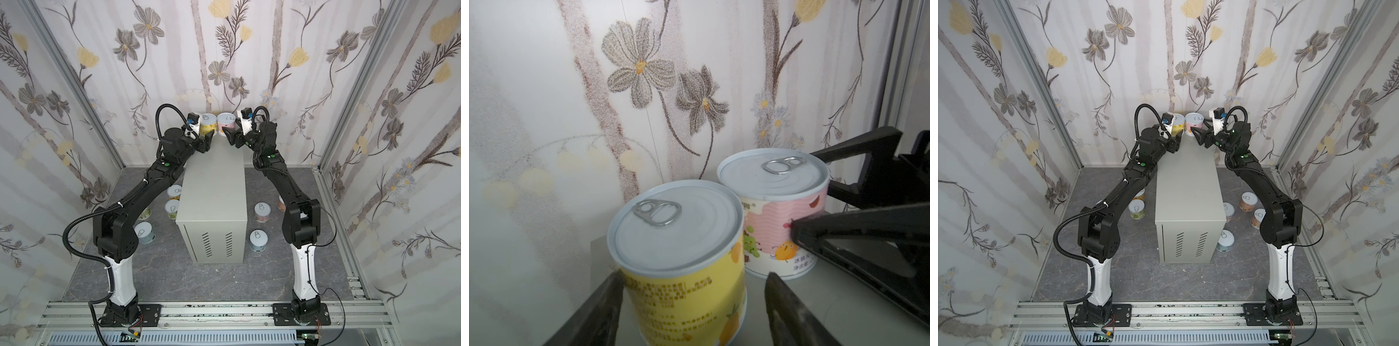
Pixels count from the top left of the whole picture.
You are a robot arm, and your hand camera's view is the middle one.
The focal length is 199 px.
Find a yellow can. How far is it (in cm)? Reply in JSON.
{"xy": [679, 255], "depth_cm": 8.9}
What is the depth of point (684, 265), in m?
0.084
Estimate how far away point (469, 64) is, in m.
0.198
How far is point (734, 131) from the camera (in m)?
0.363
